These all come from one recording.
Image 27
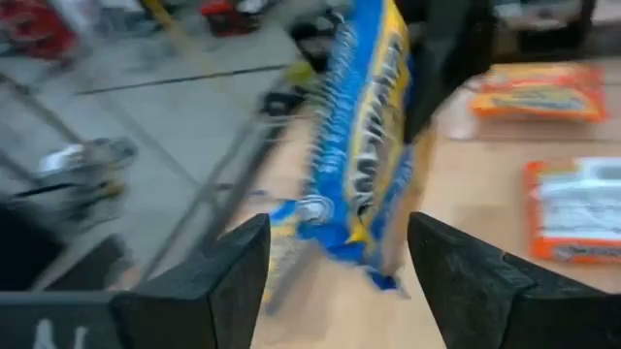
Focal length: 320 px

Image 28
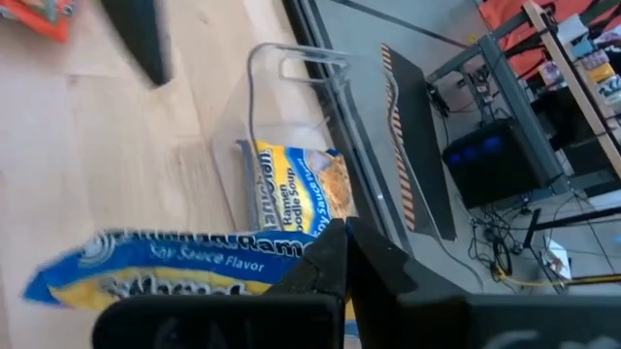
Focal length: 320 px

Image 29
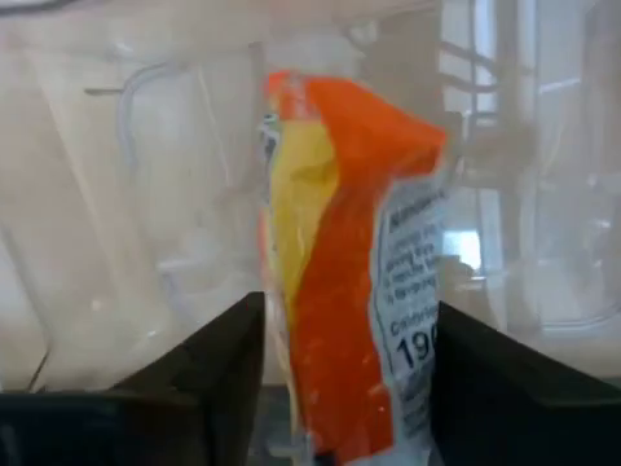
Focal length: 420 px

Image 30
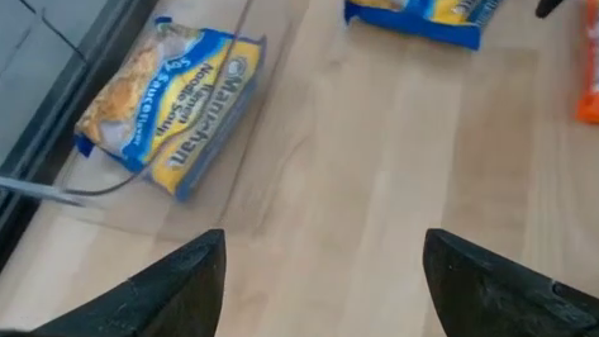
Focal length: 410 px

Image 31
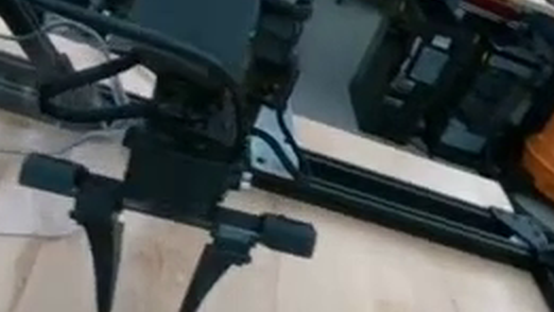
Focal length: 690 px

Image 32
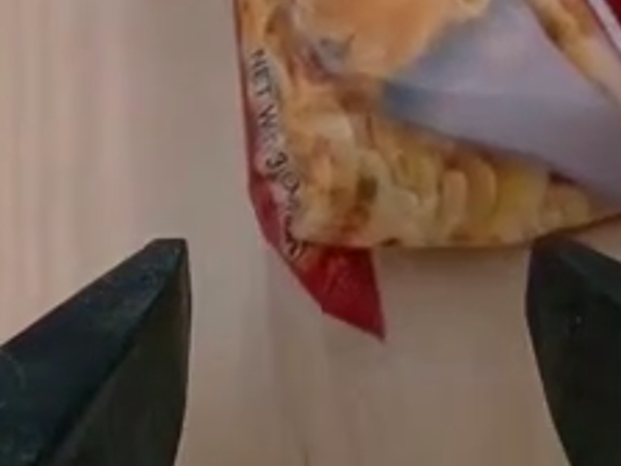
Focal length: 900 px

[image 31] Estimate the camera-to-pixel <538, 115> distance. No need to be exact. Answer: 299 cm
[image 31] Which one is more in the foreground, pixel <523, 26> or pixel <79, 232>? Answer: Pixel <79, 232>
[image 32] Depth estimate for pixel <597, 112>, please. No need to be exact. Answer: 11 cm
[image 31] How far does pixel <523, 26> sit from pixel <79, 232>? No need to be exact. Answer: 279 cm
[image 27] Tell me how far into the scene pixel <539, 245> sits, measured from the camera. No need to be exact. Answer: 29 cm
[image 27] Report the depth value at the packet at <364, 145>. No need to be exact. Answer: 14 cm
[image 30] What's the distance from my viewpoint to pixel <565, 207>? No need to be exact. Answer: 24 cm
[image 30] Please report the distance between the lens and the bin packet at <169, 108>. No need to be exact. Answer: 29 cm
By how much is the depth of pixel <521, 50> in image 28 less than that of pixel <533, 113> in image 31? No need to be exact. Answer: 70 cm
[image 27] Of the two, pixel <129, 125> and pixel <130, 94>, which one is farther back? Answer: Pixel <130, 94>
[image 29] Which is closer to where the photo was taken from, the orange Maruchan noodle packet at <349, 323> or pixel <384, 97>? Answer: The orange Maruchan noodle packet at <349, 323>
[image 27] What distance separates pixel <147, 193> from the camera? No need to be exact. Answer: 211 cm
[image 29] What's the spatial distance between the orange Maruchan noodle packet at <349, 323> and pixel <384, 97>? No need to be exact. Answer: 12 cm
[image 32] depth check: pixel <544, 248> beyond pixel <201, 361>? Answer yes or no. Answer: No
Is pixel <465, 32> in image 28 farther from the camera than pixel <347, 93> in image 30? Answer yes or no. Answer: Yes
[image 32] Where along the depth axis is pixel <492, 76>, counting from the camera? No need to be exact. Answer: 11 cm
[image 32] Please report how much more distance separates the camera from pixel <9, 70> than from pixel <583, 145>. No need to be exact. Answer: 4 cm
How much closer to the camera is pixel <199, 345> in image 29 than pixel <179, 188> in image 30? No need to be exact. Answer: 20 cm
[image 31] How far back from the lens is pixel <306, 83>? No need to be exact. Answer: 299 cm
